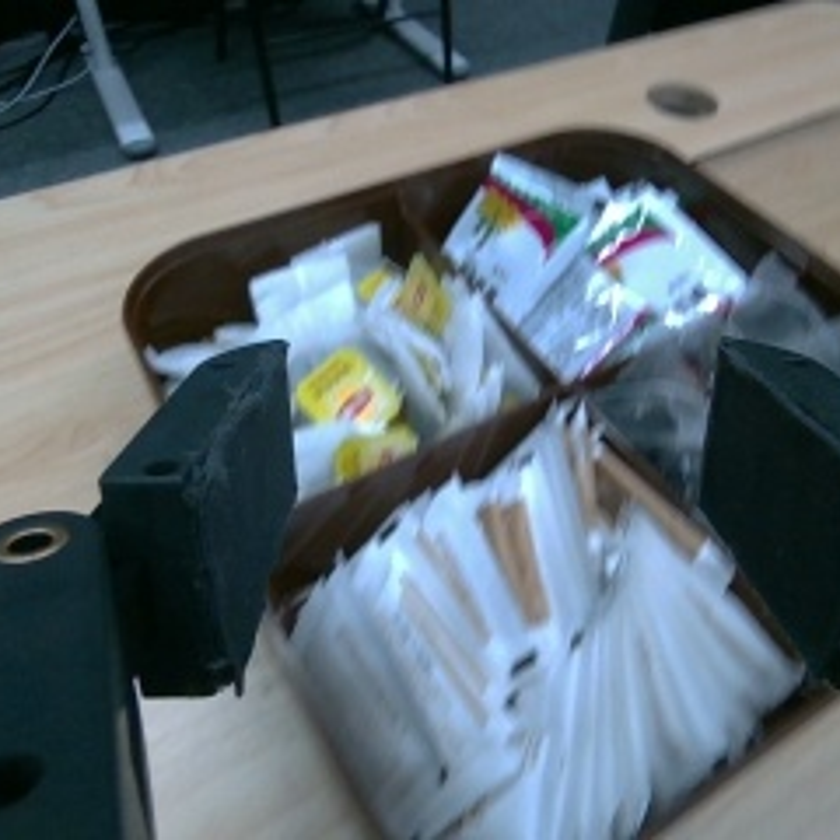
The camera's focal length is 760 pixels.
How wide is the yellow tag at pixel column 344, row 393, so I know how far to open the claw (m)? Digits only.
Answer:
0.030
